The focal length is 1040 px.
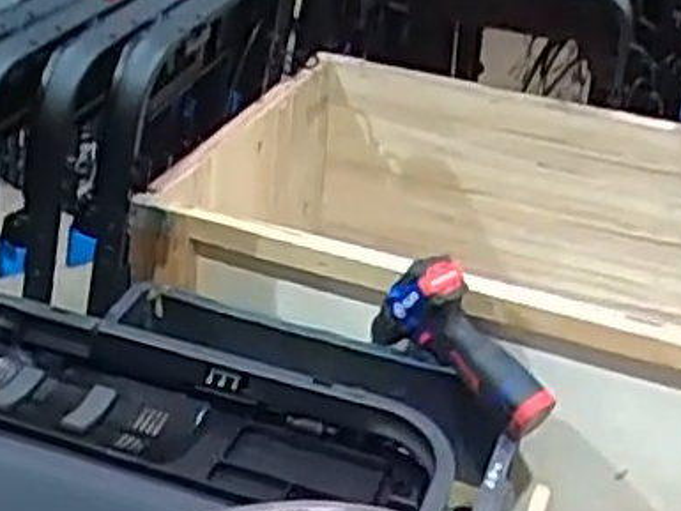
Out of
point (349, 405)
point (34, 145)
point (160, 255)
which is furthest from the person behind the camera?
point (160, 255)

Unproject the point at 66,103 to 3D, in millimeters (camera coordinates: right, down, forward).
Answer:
(-280, -155, 1064)

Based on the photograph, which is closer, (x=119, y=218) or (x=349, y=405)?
(x=349, y=405)

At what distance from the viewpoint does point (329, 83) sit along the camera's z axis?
1.750m

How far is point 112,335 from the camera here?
2.853 ft

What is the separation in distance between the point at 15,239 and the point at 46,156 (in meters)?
0.098

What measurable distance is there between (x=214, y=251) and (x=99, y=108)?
25.2 cm

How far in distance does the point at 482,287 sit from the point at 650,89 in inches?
30.00

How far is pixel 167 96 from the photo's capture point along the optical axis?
4.811 ft

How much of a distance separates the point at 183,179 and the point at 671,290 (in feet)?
2.917

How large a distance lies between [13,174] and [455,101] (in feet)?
2.989

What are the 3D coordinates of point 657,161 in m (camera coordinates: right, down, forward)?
(0.522, -0.155, 1.725)

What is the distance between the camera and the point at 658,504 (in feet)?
3.875

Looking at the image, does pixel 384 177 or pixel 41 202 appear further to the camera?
pixel 384 177

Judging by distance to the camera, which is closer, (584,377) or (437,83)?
(584,377)

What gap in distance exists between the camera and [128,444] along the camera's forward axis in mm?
814

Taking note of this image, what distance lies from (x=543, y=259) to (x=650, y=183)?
8.78 inches

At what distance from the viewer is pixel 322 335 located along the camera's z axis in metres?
1.154

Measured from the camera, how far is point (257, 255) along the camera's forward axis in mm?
1218

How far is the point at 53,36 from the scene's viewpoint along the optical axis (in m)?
1.056

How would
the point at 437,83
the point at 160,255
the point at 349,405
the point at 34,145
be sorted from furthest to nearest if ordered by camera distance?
the point at 437,83, the point at 160,255, the point at 34,145, the point at 349,405

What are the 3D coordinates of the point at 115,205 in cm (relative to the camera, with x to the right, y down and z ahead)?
(-24.4, -5.4, 113.2)

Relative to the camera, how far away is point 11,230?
3.606ft
